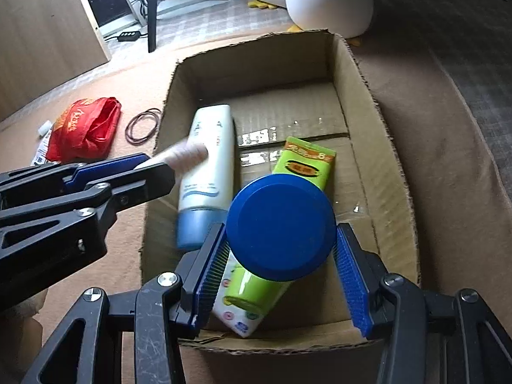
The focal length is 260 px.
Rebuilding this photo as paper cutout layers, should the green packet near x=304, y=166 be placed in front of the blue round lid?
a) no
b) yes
a) no
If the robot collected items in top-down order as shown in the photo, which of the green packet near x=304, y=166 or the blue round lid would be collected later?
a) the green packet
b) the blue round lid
b) the blue round lid
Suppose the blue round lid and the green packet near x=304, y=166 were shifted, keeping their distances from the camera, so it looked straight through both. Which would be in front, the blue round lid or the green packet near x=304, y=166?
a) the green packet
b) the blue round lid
b) the blue round lid
